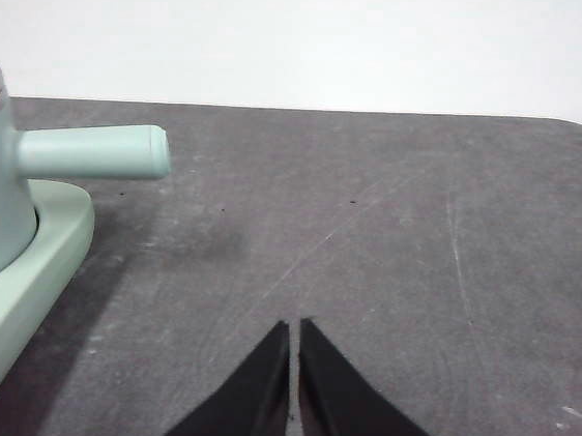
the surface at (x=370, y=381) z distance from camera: 10.7 inches
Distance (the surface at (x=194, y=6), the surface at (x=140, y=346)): 20.2 inches
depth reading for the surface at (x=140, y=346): 11.3 inches
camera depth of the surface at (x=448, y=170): 21.1 inches
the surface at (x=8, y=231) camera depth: 10.2 inches
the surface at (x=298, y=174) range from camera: 20.2 inches
